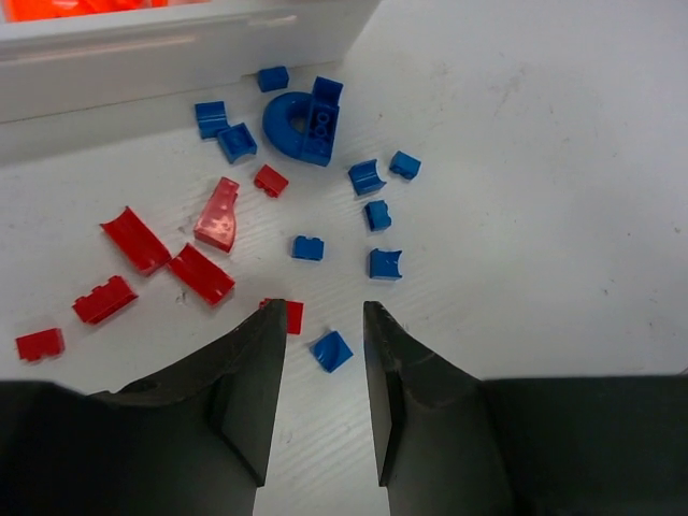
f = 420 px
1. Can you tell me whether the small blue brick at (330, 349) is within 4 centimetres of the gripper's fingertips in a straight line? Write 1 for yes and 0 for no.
0
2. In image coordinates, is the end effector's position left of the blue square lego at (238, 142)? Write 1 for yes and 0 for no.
0
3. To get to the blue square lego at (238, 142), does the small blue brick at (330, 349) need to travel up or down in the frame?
up
